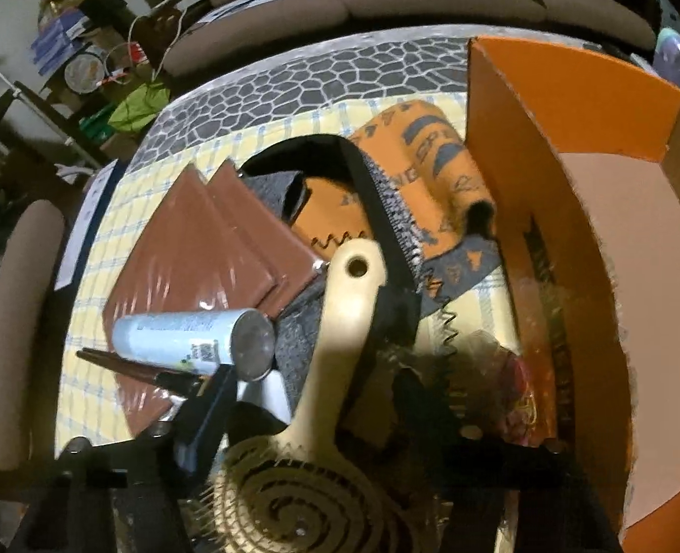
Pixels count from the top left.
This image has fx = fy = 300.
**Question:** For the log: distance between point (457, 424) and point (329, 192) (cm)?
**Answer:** around 16 cm

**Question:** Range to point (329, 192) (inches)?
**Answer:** around 8 in

